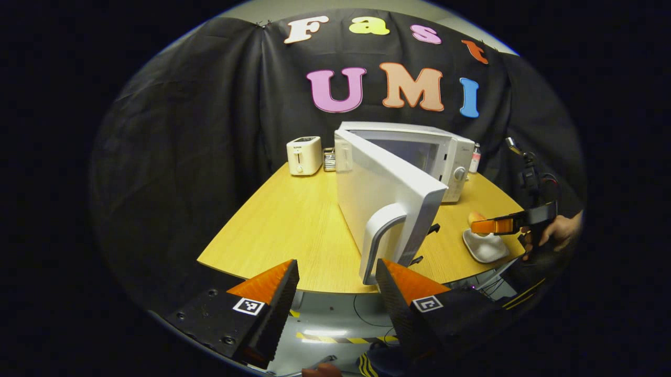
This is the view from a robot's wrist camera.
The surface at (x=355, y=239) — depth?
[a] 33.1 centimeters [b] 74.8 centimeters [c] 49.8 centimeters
a
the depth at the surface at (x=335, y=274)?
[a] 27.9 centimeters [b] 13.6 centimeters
a
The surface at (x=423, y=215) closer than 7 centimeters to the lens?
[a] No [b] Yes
a
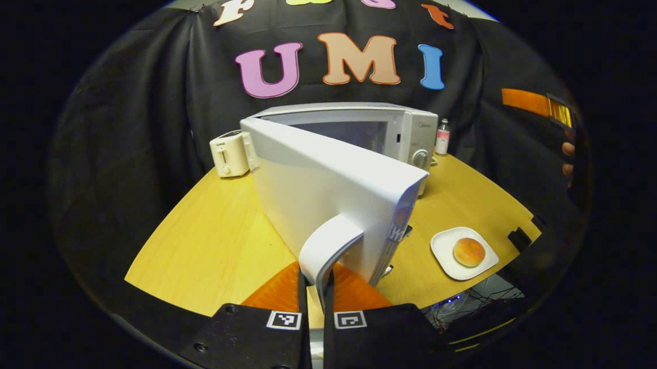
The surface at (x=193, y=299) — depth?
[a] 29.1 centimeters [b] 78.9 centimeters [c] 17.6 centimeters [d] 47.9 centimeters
c
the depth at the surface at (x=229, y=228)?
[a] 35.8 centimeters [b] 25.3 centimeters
a
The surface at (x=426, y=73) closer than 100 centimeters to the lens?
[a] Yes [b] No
a
